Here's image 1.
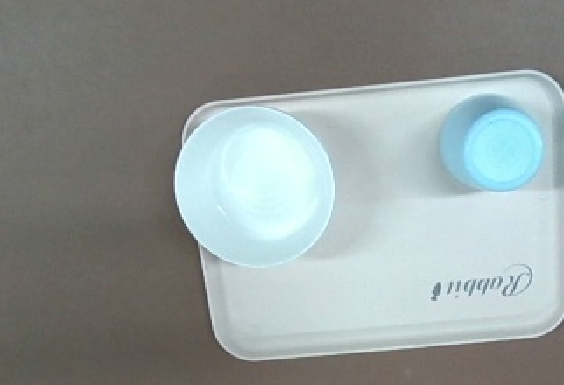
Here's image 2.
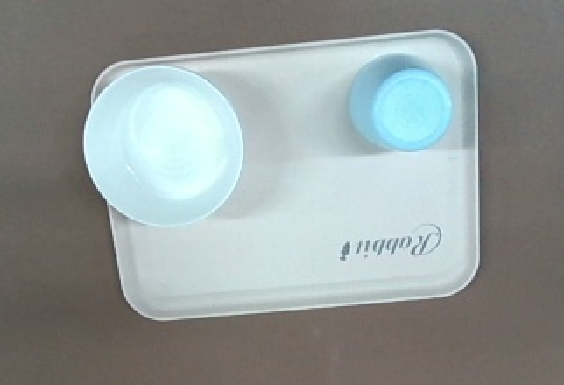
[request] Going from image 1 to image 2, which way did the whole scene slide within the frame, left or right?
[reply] left
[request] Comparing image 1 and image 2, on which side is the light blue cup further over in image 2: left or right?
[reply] left
